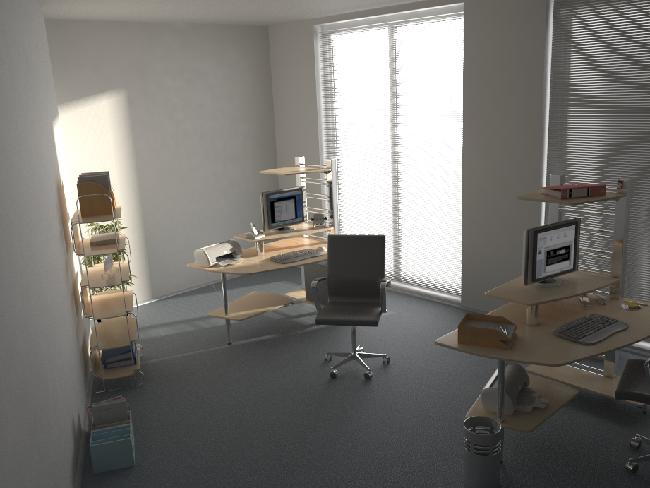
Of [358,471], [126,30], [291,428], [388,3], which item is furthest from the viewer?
[126,30]

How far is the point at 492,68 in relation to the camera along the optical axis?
561 cm

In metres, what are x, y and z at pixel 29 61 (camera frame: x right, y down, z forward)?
(-1.90, -1.18, 4.04)

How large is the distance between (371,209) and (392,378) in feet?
8.54

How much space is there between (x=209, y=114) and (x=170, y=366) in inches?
125

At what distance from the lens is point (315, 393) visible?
476 cm

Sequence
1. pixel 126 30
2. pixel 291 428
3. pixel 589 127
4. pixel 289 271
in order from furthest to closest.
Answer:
pixel 289 271
pixel 126 30
pixel 589 127
pixel 291 428

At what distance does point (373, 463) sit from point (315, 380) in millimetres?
1221

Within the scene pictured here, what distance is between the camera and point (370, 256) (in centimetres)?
516

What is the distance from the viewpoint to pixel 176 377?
5.13 metres

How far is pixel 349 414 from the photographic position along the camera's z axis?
4.42m

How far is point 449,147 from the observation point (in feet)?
20.8

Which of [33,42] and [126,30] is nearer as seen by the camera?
[33,42]

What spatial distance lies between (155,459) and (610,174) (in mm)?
4086

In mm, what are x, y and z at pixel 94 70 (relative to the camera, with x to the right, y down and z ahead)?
(-2297, -1726, 6259)

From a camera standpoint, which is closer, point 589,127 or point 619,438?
point 619,438

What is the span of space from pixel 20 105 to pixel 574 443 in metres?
3.88

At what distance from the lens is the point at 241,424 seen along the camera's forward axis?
436 cm

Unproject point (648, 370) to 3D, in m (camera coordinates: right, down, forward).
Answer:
(1.72, 0.67, 3.33)

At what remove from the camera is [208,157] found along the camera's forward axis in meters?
7.33

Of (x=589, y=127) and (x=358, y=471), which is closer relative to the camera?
(x=358, y=471)

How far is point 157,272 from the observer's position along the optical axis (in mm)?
7066

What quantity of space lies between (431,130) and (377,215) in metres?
1.16
